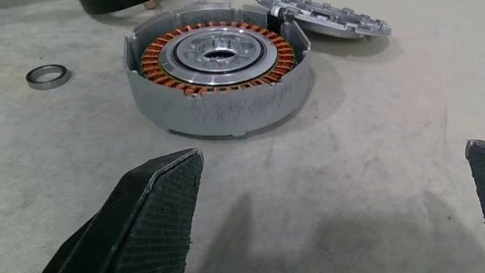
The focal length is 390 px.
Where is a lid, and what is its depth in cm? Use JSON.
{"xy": [318, 18], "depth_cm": 21.7}
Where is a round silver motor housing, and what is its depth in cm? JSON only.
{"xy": [243, 111], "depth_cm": 16.7}
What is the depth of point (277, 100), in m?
0.173
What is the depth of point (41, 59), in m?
0.217
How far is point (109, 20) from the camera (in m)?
0.258
